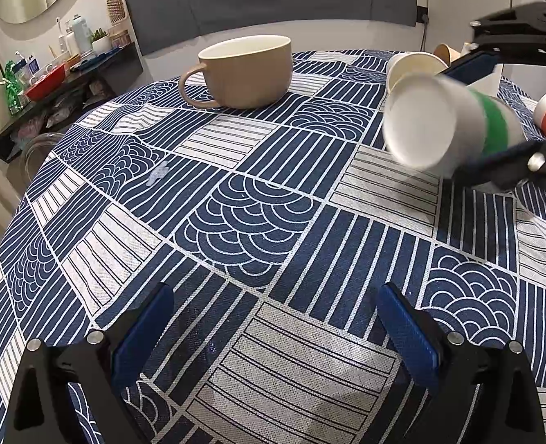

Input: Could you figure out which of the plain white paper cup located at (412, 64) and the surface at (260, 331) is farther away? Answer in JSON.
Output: {"answer": "plain white paper cup located at (412, 64)"}
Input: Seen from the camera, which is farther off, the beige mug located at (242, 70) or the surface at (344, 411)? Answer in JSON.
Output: {"answer": "beige mug located at (242, 70)"}
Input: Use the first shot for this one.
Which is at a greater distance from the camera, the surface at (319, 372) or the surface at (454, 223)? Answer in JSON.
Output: {"answer": "surface at (454, 223)"}
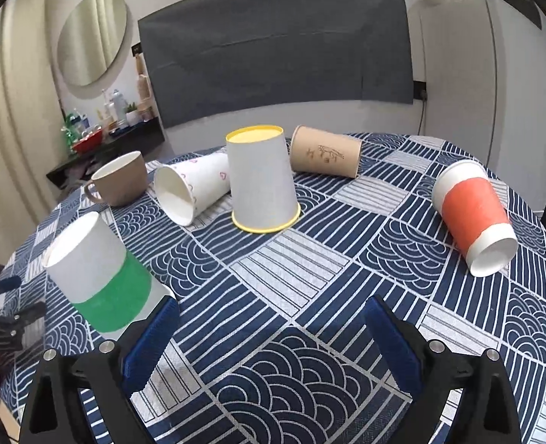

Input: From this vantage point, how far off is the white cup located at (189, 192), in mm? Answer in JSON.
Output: {"answer_mm": 226}
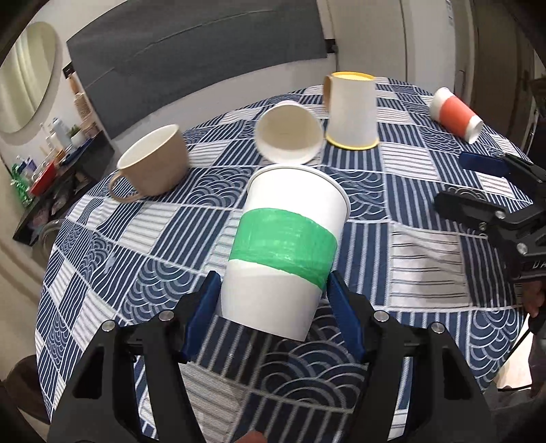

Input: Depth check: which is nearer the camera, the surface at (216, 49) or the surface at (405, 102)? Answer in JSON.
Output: {"answer": "surface at (405, 102)"}
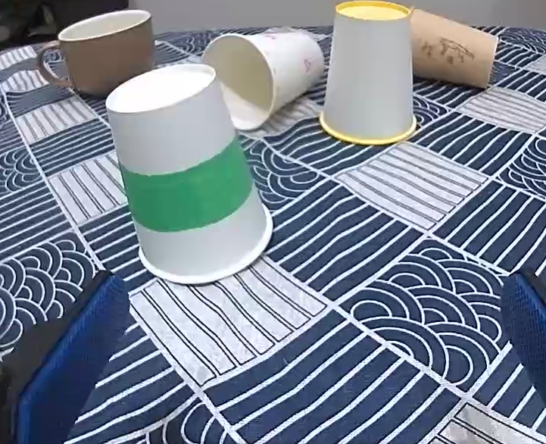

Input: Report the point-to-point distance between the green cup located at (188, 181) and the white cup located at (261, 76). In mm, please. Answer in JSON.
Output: {"answer_mm": 169}
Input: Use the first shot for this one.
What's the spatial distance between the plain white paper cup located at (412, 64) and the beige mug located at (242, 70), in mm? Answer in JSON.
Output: {"answer_mm": 166}
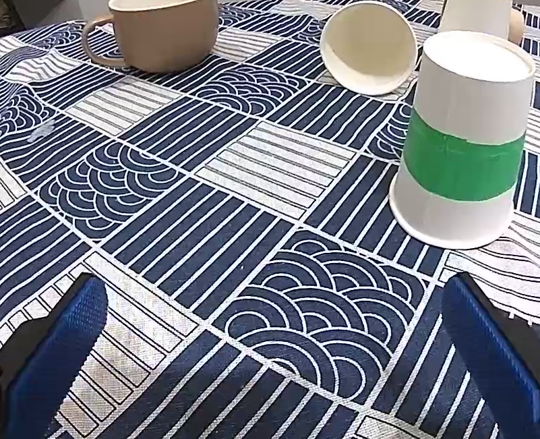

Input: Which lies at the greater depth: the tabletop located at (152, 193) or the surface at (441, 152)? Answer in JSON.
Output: {"answer": "tabletop located at (152, 193)"}
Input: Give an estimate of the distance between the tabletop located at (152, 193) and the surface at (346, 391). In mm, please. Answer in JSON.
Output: {"answer_mm": 153}
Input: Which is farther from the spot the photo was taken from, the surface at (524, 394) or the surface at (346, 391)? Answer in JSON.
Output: {"answer": "surface at (346, 391)"}
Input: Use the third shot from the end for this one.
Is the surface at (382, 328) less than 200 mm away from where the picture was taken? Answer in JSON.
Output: {"answer": true}
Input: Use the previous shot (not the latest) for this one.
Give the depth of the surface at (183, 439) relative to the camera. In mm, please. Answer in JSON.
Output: {"answer_mm": 166}
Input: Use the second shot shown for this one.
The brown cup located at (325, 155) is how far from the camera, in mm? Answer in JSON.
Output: {"answer_mm": 283}
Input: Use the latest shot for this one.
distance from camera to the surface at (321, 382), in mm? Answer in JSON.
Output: {"answer_mm": 156}
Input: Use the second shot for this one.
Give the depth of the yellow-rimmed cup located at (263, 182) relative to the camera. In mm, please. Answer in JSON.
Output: {"answer_mm": 210}
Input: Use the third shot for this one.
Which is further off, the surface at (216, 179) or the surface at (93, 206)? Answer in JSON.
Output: {"answer": "surface at (93, 206)"}
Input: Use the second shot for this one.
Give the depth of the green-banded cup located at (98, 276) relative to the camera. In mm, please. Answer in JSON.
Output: {"answer_mm": 105}
